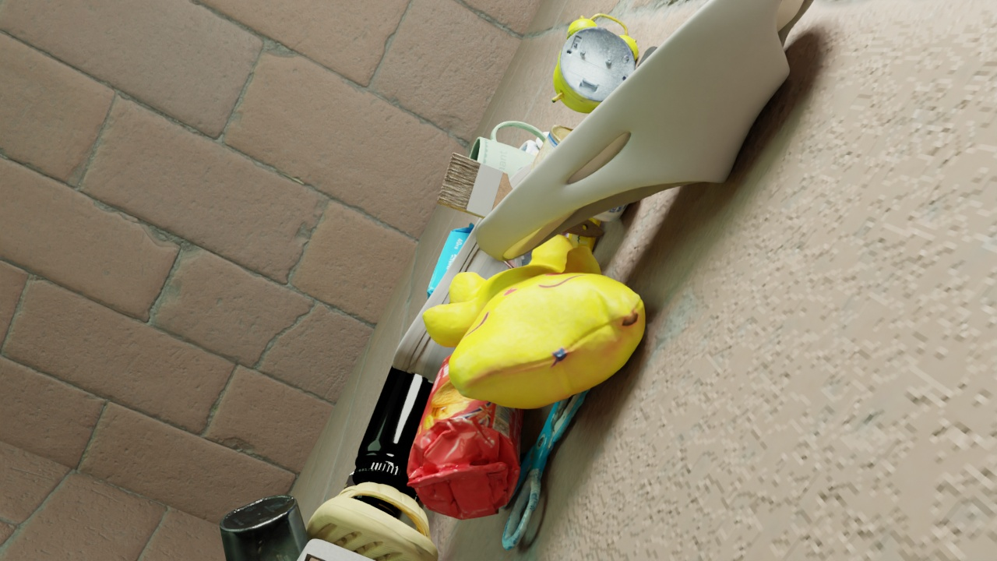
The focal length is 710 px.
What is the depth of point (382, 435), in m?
0.773
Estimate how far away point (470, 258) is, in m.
0.641
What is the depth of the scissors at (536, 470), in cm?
50.9
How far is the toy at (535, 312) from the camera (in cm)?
50.5
